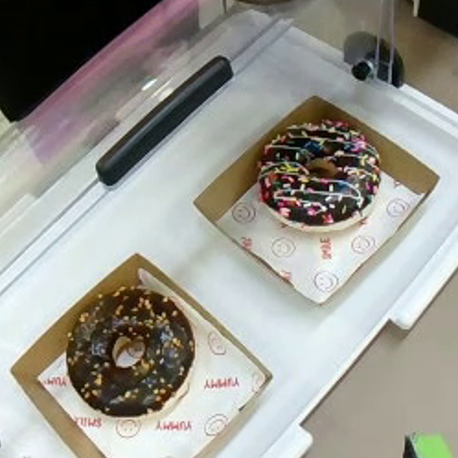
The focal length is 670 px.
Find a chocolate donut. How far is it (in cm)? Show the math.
Location: (135, 315)
Edges: (130, 287), (130, 416)
Apparent size = 416 - 287 = 129 px
Actual size ~ 9.3 cm
Distance from the camera = focal length * actual size / apparent size = 670 * 9.3 / 129 = 48.3 cm
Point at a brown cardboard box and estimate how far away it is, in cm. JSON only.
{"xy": [48, 348], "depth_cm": 47.5}
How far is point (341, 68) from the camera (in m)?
0.55
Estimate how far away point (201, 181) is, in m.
0.54
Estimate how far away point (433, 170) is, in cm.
48.8
